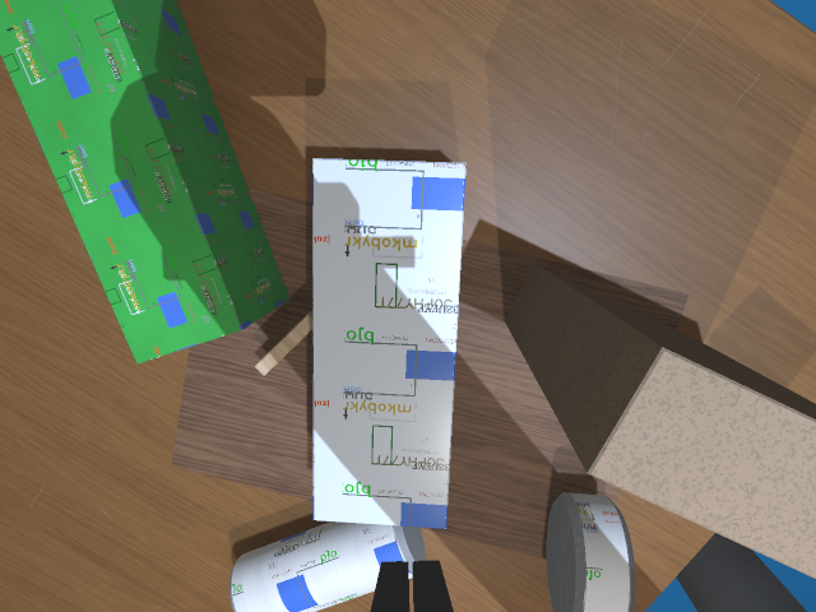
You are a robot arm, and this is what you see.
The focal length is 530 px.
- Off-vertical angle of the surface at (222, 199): 0 degrees
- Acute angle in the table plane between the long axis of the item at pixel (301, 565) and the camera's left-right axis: 24 degrees
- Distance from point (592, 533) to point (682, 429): 20 centimetres
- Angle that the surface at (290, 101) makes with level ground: 0 degrees
